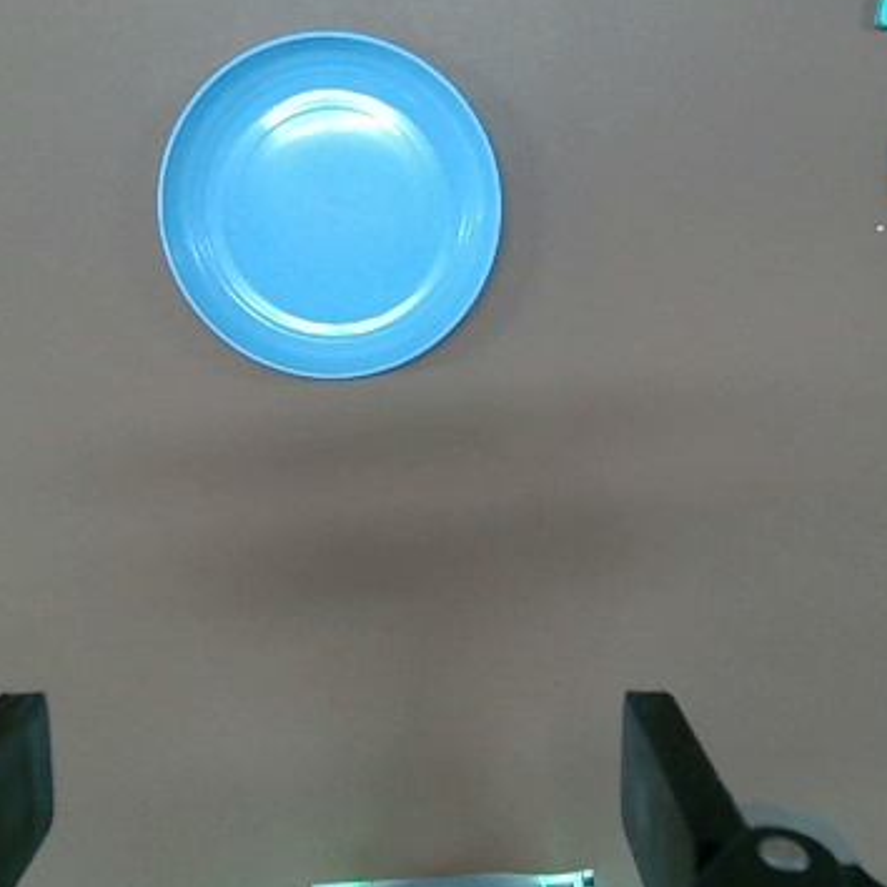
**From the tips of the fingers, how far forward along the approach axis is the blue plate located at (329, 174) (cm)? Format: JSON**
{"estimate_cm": 42}

